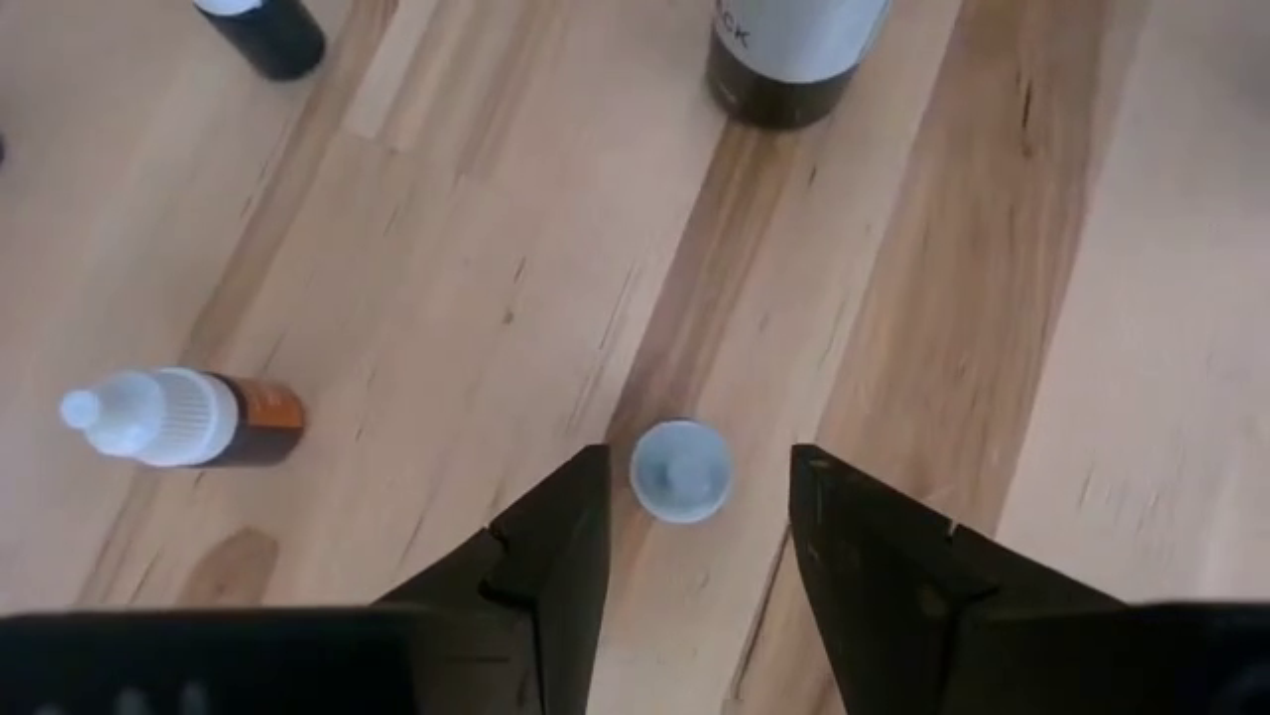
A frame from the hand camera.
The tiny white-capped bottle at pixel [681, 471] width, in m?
0.017 m
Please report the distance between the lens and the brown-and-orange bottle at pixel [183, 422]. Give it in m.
0.112 m
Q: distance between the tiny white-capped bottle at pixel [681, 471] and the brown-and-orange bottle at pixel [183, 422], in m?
0.087 m
